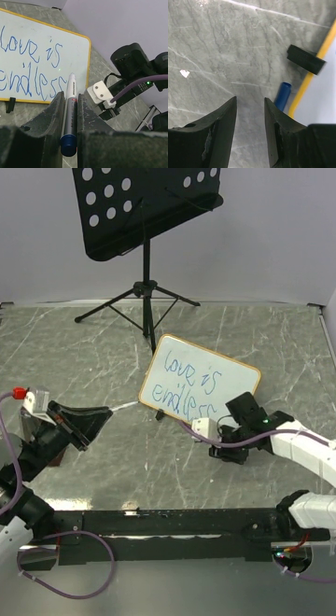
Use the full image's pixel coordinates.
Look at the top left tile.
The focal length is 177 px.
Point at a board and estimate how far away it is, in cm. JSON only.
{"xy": [72, 50], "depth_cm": 51.7}
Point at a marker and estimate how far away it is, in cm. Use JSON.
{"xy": [70, 106], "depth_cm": 12.8}
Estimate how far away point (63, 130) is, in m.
0.10
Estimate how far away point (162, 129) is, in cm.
49.7
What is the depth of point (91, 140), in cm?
4.0
